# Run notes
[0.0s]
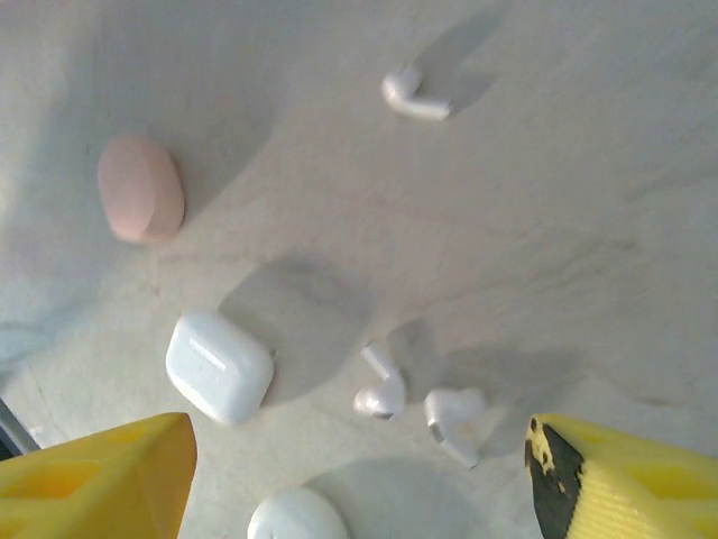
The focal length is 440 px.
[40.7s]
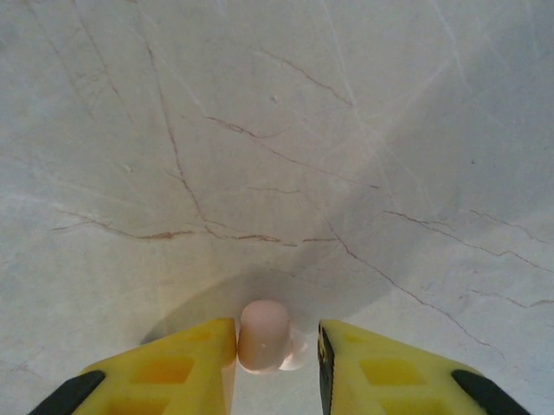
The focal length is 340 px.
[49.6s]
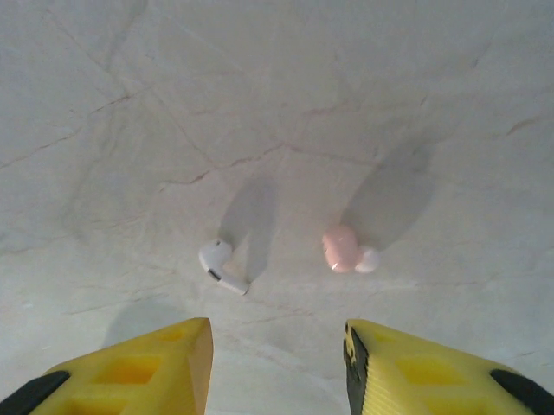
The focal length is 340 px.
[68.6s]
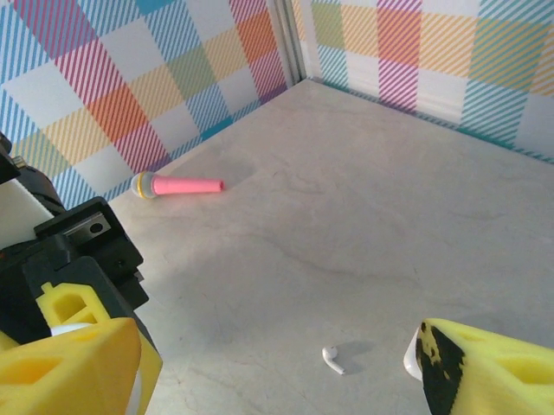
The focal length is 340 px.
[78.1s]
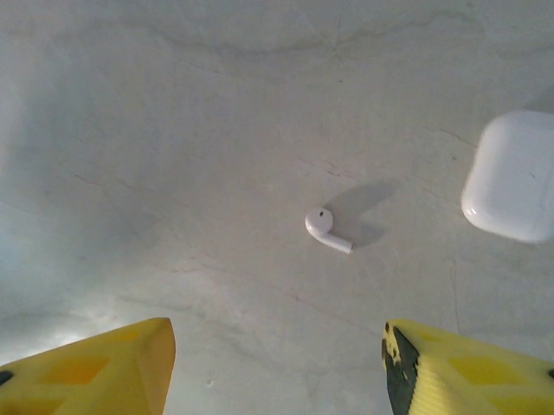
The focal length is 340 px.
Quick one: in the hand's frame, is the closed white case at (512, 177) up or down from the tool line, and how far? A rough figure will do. up by 17 mm
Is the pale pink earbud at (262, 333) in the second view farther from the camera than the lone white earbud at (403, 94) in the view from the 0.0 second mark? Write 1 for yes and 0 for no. 0
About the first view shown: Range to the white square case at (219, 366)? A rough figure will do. 207 mm
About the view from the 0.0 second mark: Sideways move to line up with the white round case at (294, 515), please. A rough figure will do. left by 28 mm
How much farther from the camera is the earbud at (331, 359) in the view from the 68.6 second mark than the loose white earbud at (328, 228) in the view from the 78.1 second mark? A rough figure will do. 162 mm
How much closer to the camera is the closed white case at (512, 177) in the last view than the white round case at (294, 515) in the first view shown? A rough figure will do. 39 mm
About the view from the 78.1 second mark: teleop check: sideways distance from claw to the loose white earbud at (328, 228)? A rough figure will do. right by 31 mm
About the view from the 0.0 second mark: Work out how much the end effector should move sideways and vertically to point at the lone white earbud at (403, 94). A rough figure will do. right by 19 mm / up by 57 mm
